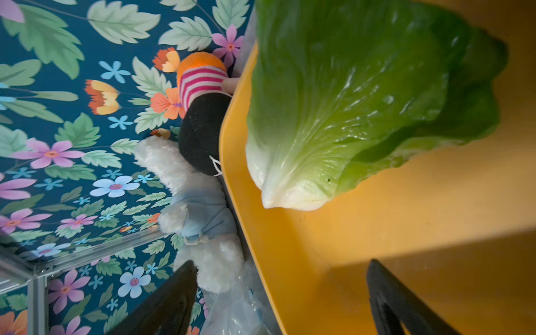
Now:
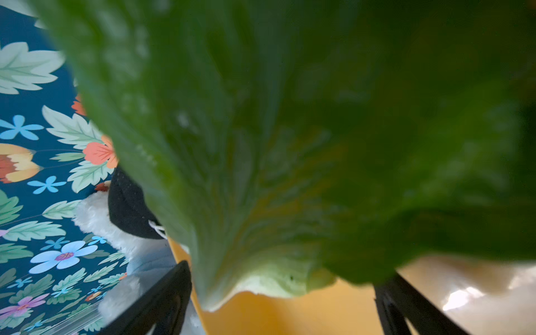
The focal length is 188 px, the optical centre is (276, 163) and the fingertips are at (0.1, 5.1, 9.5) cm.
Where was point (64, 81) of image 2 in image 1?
[153, 39]
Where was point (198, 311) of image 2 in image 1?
[243, 220]
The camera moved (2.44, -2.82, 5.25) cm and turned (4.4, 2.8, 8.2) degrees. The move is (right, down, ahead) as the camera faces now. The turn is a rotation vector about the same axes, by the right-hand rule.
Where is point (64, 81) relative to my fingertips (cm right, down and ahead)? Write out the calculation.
Match in image 1: (153, 39)
Lens distortion: small
Without the rotation = (153, 39) rotated by (-4.4, -2.8, -8.2) degrees = (130, 74)
Disparity in x = 130 - 64 = 66 px
Pixels from centre = 130 - 276 = -146 px
Depth = (focal length * move right - pixels from centre * move ahead) / disparity = (188 * 2.44 - (-146) * 5.25) / 66 = (458.72 - (-766.5)) / 66 = 1225.22 / 66 = 18.6 cm
Right of the camera: about -21.1 cm
Down from the camera: about -7.5 cm
Offset = (right, down, depth) - fingertips = (-21.1, -7.5, 18.6) - (0.1, 5.1, 9.5) = (-21.2, -12.6, 9.1) cm
Would closing now pinch that exact spot? no
